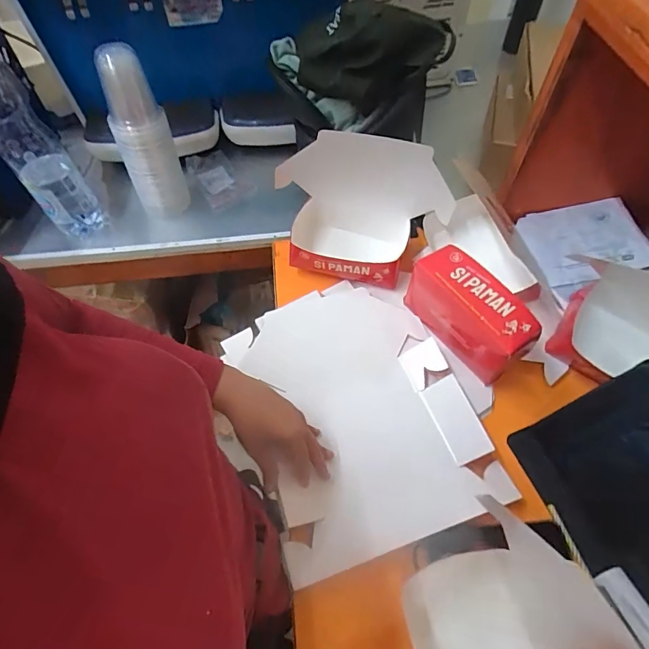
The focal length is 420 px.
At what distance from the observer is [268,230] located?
2.518ft

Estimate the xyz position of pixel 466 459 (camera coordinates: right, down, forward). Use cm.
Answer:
(18.2, 17.4, 53.9)

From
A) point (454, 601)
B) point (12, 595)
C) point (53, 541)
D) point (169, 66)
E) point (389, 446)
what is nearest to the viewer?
point (12, 595)

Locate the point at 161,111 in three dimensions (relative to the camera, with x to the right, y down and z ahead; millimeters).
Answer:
(-267, -347, 686)

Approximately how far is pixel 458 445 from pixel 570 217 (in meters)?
0.435

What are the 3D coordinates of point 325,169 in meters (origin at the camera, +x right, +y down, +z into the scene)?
(0.002, -0.238, 0.647)

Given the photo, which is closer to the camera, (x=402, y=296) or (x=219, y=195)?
(x=402, y=296)

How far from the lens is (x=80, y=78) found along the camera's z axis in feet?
2.445

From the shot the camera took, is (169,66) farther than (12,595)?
Yes

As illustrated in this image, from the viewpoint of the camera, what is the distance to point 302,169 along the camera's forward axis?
65.2 cm

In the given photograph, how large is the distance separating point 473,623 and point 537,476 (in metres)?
0.191

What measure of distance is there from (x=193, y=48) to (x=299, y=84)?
0.286 m

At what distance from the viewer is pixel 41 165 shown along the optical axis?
0.690 metres

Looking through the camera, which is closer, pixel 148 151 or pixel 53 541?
pixel 53 541

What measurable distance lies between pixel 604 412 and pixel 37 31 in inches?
40.79

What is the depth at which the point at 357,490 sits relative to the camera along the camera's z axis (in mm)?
534

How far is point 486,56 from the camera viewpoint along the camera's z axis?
100.5 cm

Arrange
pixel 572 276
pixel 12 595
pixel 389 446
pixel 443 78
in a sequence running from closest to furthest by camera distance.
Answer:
1. pixel 12 595
2. pixel 389 446
3. pixel 572 276
4. pixel 443 78

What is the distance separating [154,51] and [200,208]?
11.22 inches

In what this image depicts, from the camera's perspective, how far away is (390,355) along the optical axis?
61.9 centimetres

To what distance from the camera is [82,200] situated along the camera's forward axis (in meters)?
0.718

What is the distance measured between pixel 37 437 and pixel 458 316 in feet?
1.627

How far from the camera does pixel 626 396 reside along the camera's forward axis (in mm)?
481
